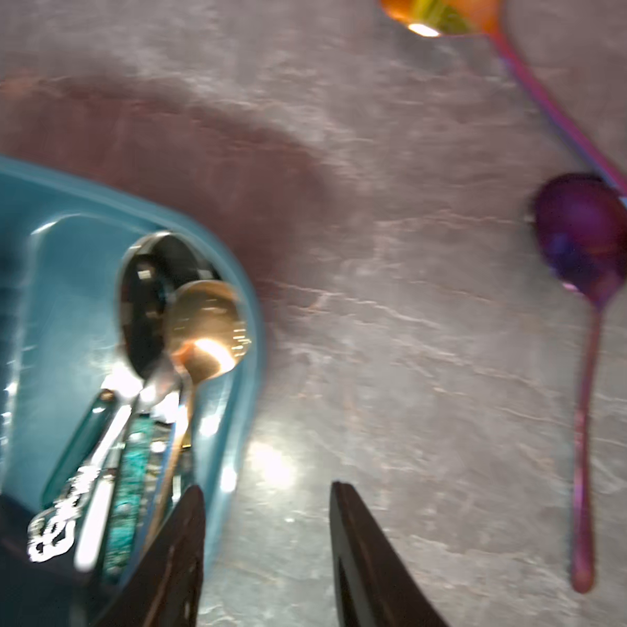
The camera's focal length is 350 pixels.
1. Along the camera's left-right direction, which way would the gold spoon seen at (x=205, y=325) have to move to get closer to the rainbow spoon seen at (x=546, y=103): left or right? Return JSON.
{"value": "right"}
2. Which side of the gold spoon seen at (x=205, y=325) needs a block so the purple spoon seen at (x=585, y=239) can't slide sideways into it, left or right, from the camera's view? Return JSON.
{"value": "right"}
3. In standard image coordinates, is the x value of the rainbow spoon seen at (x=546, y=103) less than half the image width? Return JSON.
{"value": "no"}
